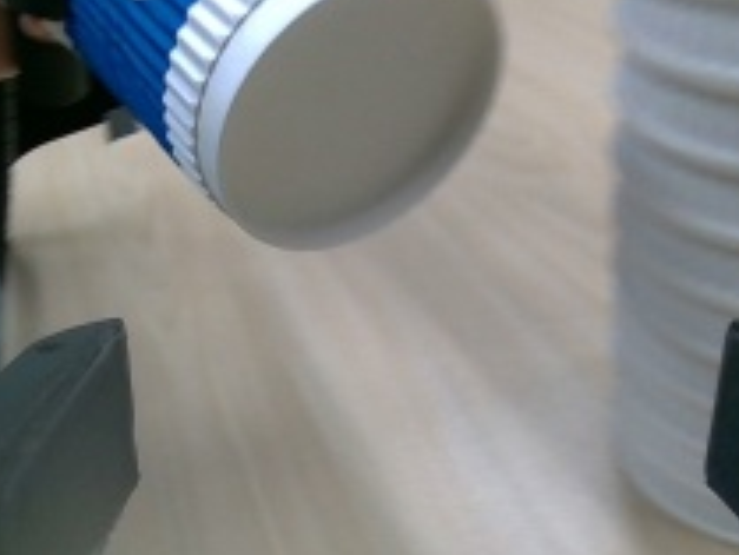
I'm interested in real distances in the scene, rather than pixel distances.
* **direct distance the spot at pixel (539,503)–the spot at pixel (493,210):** 14.9 centimeters
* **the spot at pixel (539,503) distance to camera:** 20.9 centimeters
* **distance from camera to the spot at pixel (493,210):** 32.7 centimeters
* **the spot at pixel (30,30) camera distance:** 24.4 centimeters
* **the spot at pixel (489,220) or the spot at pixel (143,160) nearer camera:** the spot at pixel (489,220)
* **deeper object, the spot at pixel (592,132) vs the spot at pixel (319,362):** the spot at pixel (592,132)
